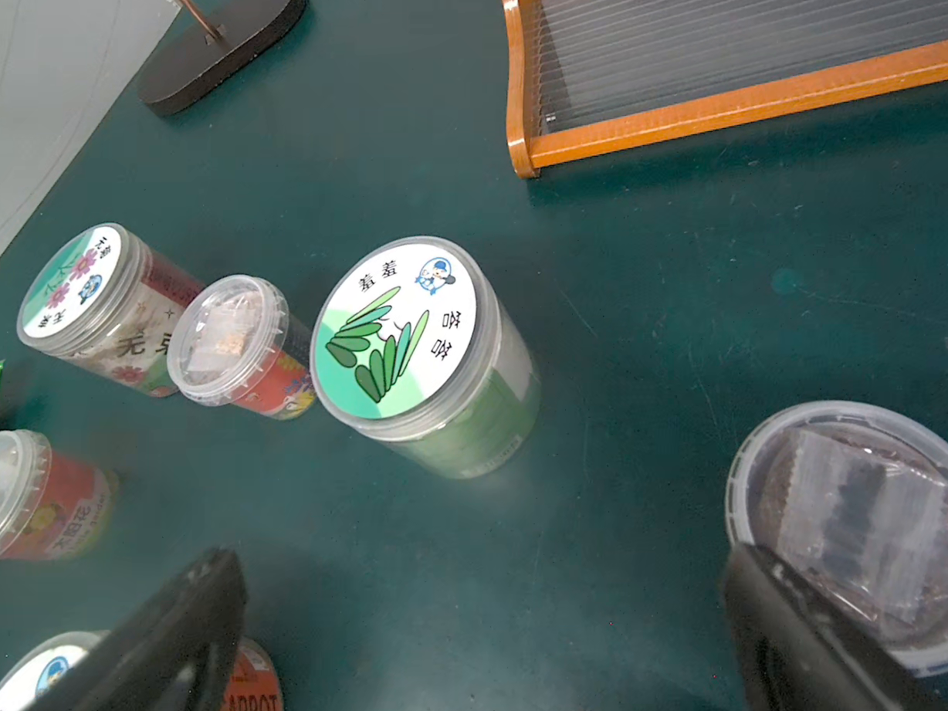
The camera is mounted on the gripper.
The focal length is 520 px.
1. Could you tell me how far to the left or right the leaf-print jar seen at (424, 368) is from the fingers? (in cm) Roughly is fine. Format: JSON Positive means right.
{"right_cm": -2}
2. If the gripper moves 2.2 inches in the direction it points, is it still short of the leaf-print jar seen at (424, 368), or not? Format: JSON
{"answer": true}
